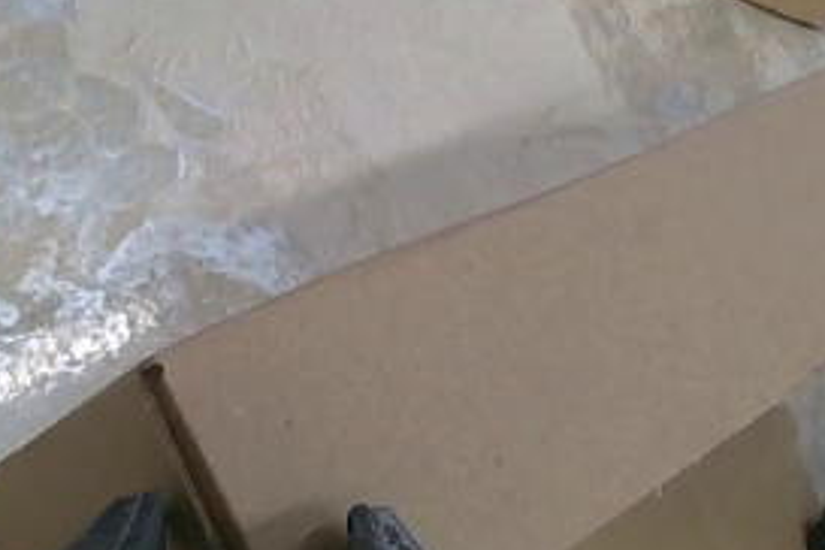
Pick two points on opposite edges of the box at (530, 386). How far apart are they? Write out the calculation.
Physical size ≈ 4.8 cm
Edge pixels: (435, 236), (615, 519)
Apparent size = √((615 − 435)² + (519 − 236)²) = 335 px
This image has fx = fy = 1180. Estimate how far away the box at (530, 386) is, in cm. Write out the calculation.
Distance from the camera = focal length × physical size ÷ apparent size = 1180 × 4.8 ÷ 335 = 16.9 cm
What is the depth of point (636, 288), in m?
0.188
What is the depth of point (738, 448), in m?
0.325
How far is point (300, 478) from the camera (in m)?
0.148
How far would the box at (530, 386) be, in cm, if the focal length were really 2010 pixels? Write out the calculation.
Distance from the camera = focal length × physical size ÷ apparent size = 2010 × 4.8 ÷ 335 = 28.8 cm
